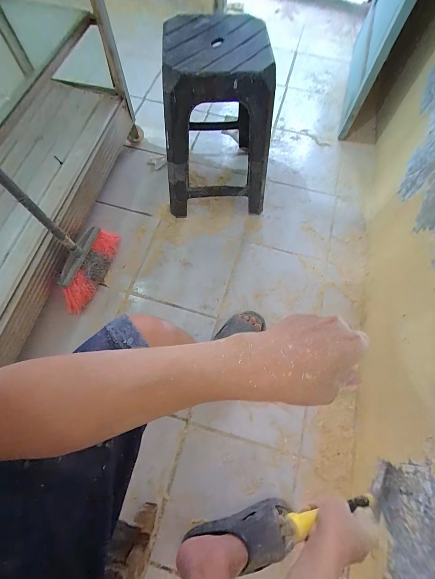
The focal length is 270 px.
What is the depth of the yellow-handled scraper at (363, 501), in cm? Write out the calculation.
Edge pixels: (289, 521), (390, 464)
Physical size ~ 20.0 cm
Apparent size = sqrt((390 - 289)**2 + (521 - 464)**2) = 116 px
Distance from the camera = focal length * physical size / apparent size = 270 * 20.0 / 116 = 46.6 cm
